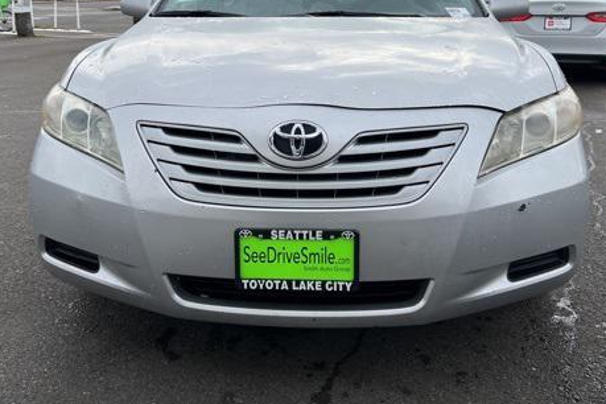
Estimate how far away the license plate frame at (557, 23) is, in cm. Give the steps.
Opposite edges: (544, 23), (571, 23)
True span ~ 32.5 cm
Span in pixels = 571 - 544 = 27 px
Focal length ~ 660 px
Depth = focal length * true span / span in pixels = 660 * 32.5 / 27 = 794.4 cm
